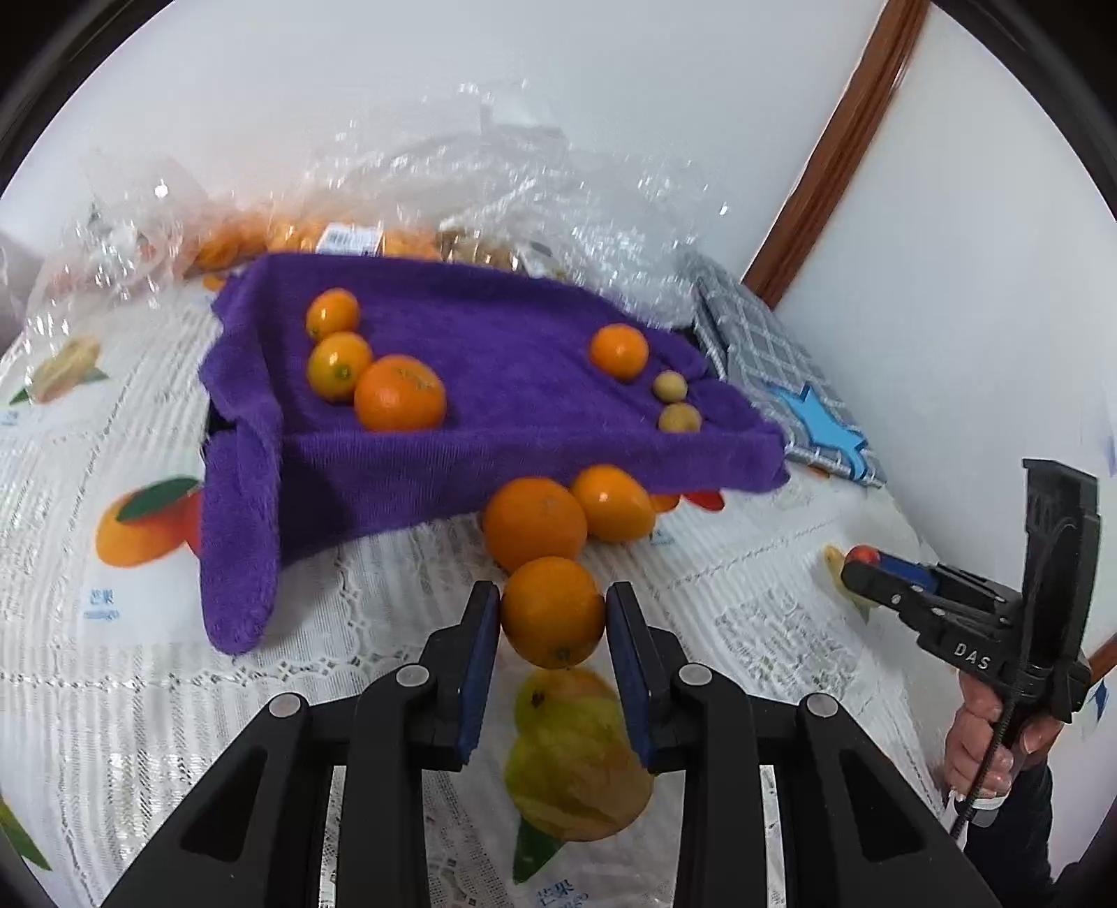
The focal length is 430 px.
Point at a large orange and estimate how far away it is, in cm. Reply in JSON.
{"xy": [533, 518], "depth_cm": 15.2}
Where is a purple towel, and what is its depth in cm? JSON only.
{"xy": [297, 480], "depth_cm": 12.2}
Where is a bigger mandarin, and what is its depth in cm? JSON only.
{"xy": [401, 395], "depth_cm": 16.6}
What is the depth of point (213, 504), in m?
0.099
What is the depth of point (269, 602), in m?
0.099
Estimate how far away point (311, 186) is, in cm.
27.7
